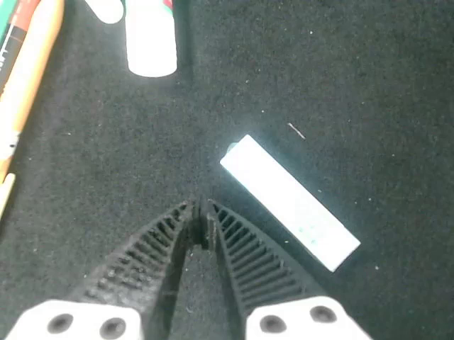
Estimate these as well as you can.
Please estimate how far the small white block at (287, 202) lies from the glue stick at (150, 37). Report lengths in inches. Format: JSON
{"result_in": 3.4}
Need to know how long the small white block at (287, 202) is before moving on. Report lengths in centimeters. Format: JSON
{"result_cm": 6.0}
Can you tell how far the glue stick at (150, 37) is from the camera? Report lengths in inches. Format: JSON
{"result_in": 5.3}
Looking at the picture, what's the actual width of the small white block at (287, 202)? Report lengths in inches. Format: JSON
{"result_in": 0.6}
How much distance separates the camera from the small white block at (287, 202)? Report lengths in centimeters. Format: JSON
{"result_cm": 12.4}
